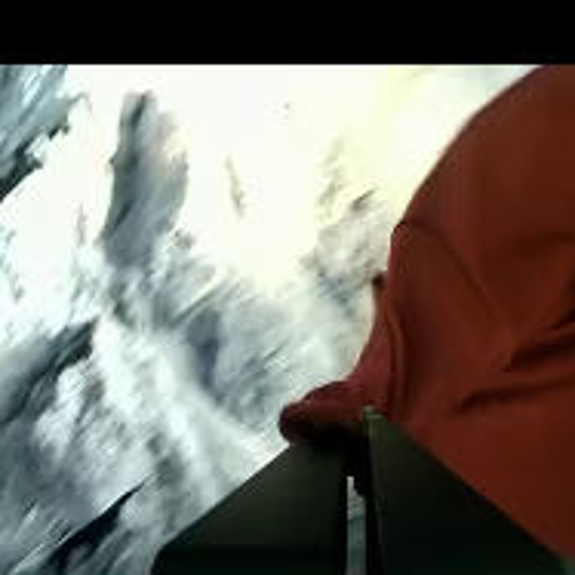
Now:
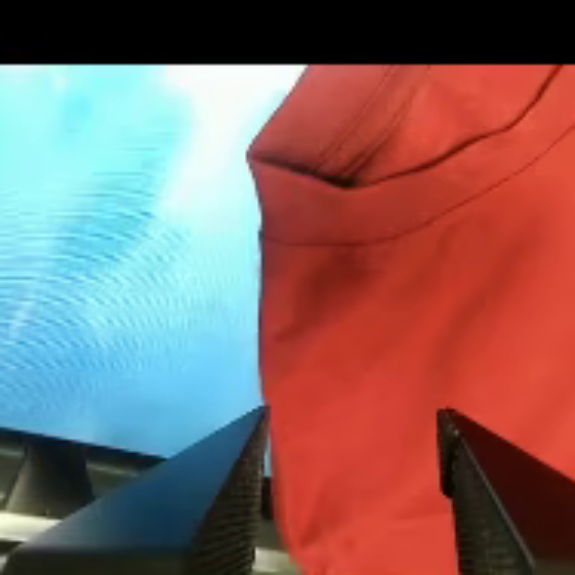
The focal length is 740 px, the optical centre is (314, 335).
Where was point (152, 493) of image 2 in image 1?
on the gripper
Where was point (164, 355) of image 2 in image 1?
out of view
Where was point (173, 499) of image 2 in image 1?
on the gripper
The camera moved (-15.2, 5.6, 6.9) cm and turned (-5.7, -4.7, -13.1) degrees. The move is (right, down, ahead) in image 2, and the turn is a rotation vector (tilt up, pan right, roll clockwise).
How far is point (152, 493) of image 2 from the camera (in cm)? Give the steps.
Same point in image 1: it moves with the camera, so can't triangulate
Depth ≈ 8.3 cm
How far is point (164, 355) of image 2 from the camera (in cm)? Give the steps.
Same point in image 1: out of view, so can't triangulate
Depth ≈ 25.4 cm
